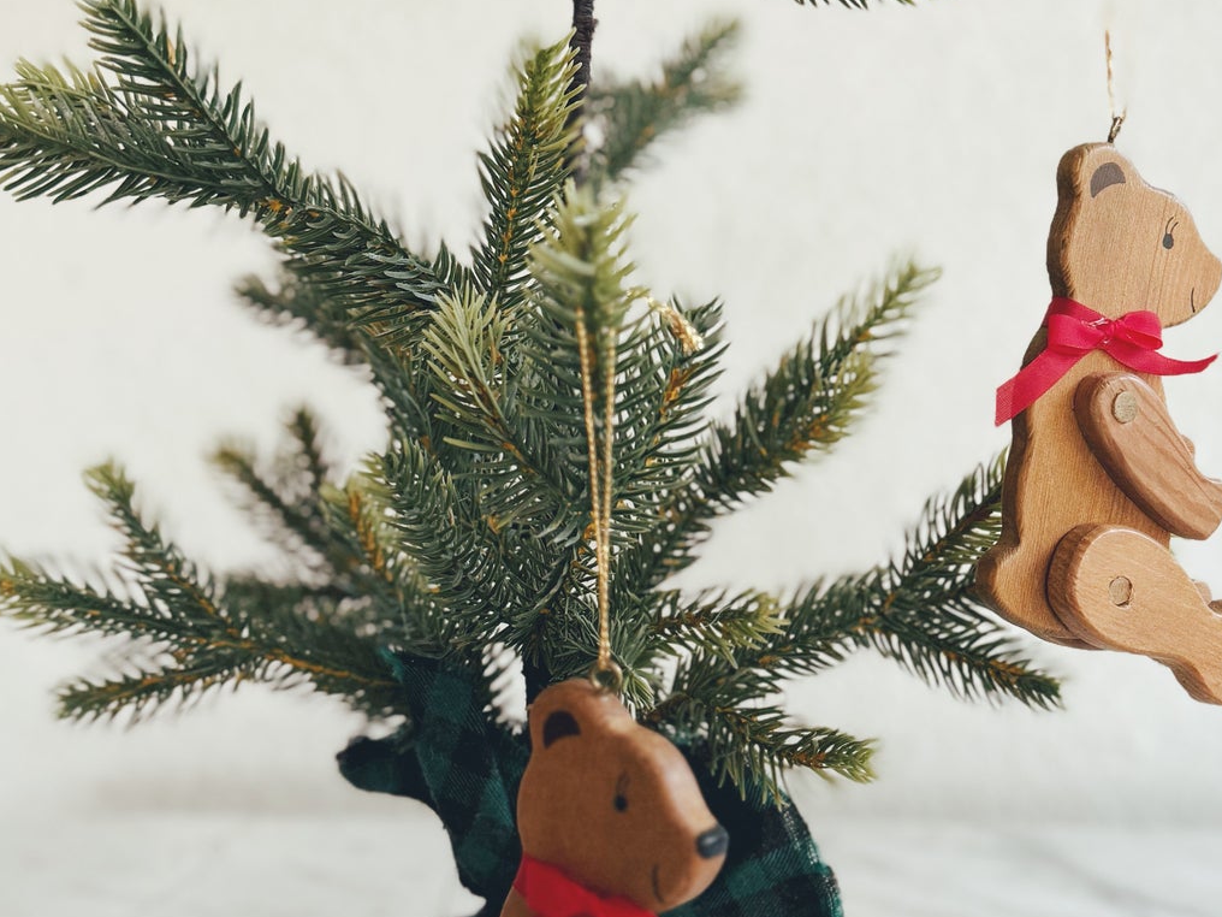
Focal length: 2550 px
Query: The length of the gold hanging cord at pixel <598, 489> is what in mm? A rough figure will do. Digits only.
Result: 57
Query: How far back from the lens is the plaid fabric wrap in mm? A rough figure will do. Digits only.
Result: 445
